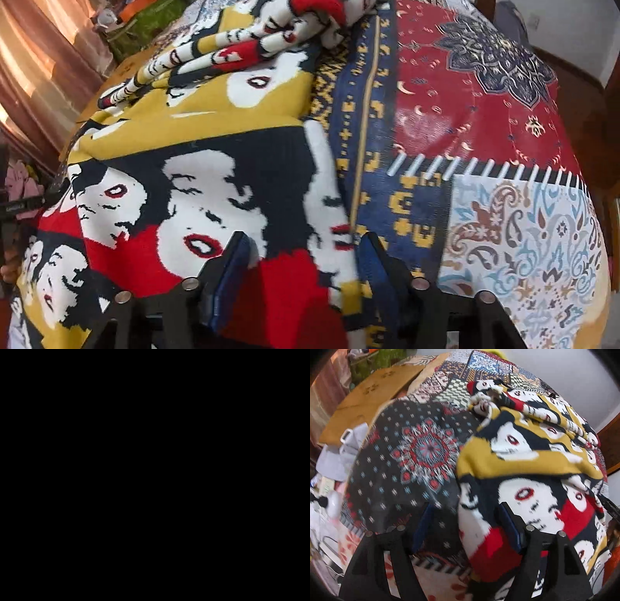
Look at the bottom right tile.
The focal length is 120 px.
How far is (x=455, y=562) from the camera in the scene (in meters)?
0.09

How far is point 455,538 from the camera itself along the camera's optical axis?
10.6cm

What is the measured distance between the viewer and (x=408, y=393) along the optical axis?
0.788 ft

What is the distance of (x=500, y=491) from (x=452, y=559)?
0.09 m

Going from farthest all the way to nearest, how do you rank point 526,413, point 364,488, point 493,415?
point 526,413, point 493,415, point 364,488

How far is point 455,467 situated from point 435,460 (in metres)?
0.03

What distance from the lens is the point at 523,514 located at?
0.11 m

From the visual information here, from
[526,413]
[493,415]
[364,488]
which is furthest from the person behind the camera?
[526,413]

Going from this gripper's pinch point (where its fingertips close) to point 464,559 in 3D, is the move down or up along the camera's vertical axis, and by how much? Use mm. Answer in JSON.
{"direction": "down", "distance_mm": 46}

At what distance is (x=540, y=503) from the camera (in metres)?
0.11

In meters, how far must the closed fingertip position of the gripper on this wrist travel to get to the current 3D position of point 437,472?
0.05

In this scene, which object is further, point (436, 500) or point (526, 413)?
point (526, 413)

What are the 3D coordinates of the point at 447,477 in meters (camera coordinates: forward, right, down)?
(0.140, -0.021, 0.003)

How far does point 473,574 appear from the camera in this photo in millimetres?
82

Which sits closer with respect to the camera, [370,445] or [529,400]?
[370,445]

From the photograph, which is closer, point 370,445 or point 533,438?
point 370,445

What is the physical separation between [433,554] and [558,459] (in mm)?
176

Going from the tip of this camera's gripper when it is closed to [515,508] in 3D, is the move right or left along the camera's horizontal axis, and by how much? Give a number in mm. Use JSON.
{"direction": "right", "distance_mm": 52}

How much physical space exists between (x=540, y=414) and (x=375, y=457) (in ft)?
0.92

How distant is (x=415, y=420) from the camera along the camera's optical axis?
0.510 ft

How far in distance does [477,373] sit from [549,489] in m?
0.46

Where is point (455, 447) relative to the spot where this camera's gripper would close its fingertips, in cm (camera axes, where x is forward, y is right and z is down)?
(3.3, -1.4, -7.2)

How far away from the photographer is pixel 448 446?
0.16 metres

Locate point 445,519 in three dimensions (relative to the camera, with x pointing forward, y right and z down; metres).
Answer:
(0.116, -0.020, 0.046)

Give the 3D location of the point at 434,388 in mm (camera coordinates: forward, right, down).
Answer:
(251, -83, -229)

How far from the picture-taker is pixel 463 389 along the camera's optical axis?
0.945 ft

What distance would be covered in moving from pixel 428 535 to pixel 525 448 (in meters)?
0.16
